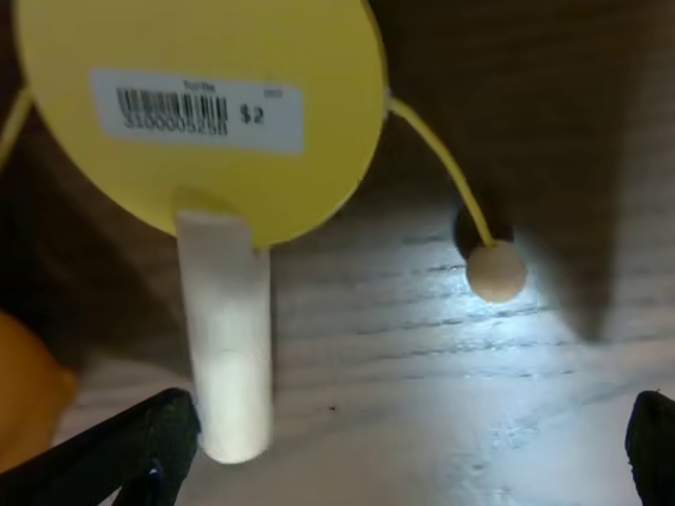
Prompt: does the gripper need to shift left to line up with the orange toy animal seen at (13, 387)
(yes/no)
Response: Yes.

